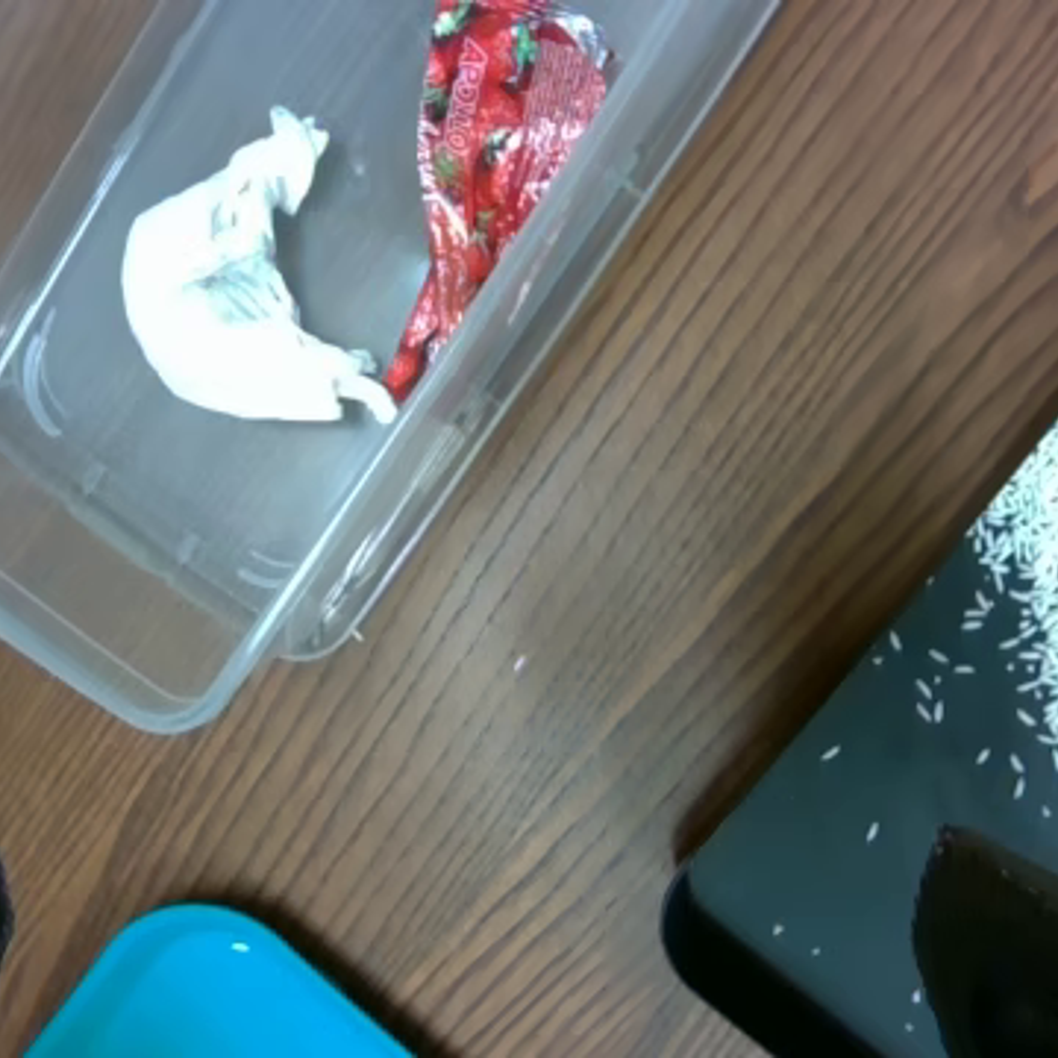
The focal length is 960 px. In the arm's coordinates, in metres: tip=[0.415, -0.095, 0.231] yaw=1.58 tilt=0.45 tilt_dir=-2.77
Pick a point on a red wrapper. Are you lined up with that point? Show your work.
Red wrapper: pixel (518, 54)
Where the gripper would land: (574, 621)
Gap right in the image: about -0.016 m
Gap up in the image: about 0.176 m
Image right, in the arm's axes = (cos(yaw), sin(yaw)) = (cos(1.58), sin(1.58)) = (-0.009, 1.000)
Image up, in the arm's axes = (-sin(yaw), cos(yaw)) = (-1.000, -0.009)
Move = gap right * image right + gap up * image up = -0.016 * (-0.009, 1.000) + 0.176 * (-1.000, -0.009) = (-0.176, -0.018) m
Target = tip + move = (0.415, -0.095) + (-0.176, -0.018) = (0.239, -0.113) m
Length of the move = sqrt((-0.176)^2 + (-0.018)^2) = 0.177 m
Lined up (within 0.02 m)? 0.177 >= 0.02, so no
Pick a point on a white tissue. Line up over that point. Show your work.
White tissue: pixel (245, 365)
Where the gripper would land: (574, 621)
Gap right in the image: about -0.105 m
Gap up in the image: about 0.084 m
Image right, in the arm's axes = (cos(yaw), sin(yaw)) = (cos(1.58), sin(1.58)) = (-0.009, 1.000)
Image up, in the arm's axes = (-sin(yaw), cos(yaw)) = (-1.000, -0.009)
Move = gap right * image right + gap up * image up = -0.105 * (-0.009, 1.000) + 0.084 * (-1.000, -0.009) = (-0.083, -0.106) m
Target = tip + move = (0.415, -0.095) + (-0.083, -0.106) = (0.332, -0.201) m
Length of the move = sqrt((-0.083)^2 + (-0.106)^2) = 0.135 m
Lined up before moving (within 0.02 m)? 0.135 >= 0.02, so no
